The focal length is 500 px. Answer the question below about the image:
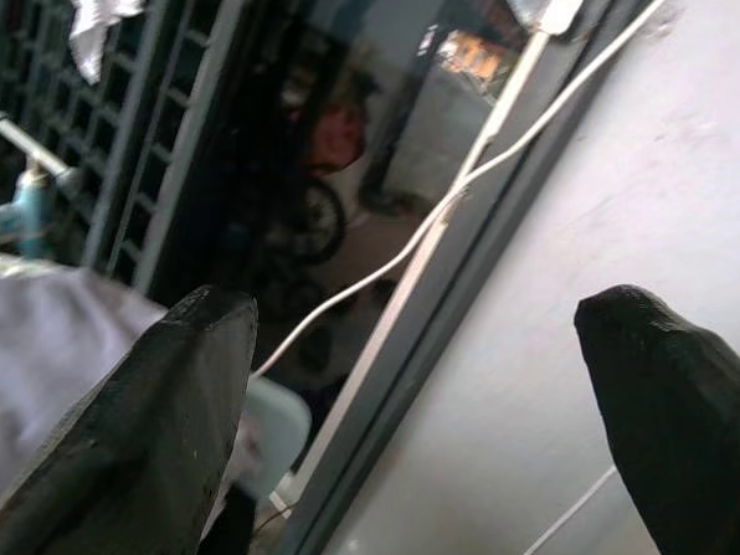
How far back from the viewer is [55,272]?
41.0 centimetres

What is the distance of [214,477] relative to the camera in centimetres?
8.1

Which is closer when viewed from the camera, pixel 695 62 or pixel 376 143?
pixel 695 62

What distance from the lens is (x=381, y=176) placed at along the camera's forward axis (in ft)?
3.160

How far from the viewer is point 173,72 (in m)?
1.103

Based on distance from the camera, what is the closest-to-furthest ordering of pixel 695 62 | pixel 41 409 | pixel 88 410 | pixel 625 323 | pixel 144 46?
pixel 88 410 < pixel 625 323 < pixel 41 409 < pixel 695 62 < pixel 144 46

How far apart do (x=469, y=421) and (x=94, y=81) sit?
1191mm

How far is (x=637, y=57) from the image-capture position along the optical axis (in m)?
0.628

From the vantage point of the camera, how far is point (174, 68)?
3.601ft

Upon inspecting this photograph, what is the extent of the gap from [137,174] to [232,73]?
367 mm

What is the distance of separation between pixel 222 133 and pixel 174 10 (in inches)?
10.08

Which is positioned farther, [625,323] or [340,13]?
[340,13]

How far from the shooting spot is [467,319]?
30.92 inches

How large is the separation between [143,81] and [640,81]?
988 mm

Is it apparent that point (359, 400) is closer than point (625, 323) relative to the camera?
No

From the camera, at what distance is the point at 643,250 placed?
64.2 centimetres

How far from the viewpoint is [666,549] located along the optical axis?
74mm

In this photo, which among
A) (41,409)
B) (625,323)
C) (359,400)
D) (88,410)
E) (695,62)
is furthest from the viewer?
(359,400)

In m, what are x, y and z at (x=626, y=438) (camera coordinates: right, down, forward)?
(0.043, 0.027, 0.083)

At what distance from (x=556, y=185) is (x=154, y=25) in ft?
2.888

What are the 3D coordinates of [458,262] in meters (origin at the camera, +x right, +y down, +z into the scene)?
(0.129, -0.022, 0.731)

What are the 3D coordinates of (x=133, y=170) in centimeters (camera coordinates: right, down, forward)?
(-56.3, -25.5, 120.0)

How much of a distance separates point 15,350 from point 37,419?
0.212 feet
